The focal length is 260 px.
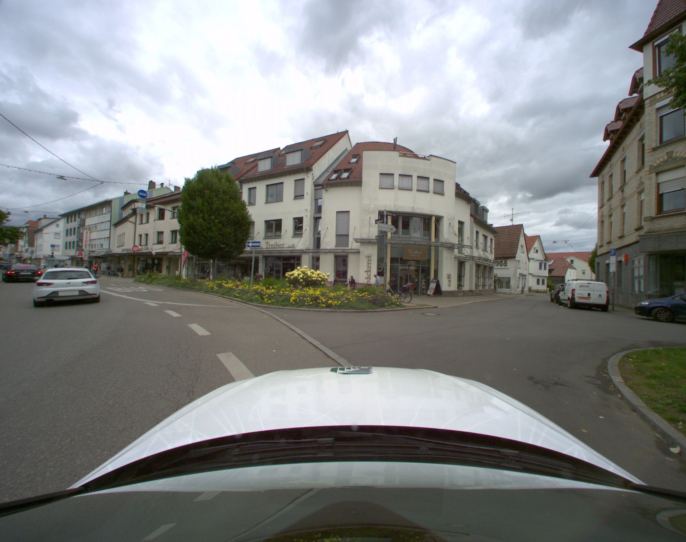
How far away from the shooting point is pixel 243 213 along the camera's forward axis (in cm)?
1830

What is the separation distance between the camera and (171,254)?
2968 centimetres

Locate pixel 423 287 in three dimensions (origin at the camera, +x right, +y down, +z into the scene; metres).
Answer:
(5.78, 1.33, 19.71)

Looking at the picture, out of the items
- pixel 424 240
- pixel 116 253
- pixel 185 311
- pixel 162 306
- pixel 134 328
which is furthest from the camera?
pixel 116 253

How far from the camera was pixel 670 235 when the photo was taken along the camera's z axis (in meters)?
11.9

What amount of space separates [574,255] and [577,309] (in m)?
74.1

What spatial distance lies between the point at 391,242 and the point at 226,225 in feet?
38.0

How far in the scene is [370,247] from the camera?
62.7 ft

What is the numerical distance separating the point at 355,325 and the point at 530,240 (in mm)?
50678

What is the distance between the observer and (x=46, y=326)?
634 centimetres

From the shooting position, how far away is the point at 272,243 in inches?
894

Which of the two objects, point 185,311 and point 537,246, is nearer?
point 185,311

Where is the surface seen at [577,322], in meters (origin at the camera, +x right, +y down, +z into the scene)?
(8.31, 1.89, 9.30)

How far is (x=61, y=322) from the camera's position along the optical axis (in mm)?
6844

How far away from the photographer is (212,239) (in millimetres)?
16905

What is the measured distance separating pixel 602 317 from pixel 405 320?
31.9ft

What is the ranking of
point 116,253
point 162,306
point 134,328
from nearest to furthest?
point 134,328
point 162,306
point 116,253

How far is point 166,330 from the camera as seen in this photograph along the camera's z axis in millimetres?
6075

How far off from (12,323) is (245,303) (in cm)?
609

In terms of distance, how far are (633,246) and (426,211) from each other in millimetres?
12329

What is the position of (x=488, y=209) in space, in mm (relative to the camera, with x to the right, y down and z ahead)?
(15770, -6569, 28737)

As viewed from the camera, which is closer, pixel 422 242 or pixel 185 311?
pixel 185 311

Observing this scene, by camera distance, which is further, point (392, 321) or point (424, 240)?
point (424, 240)
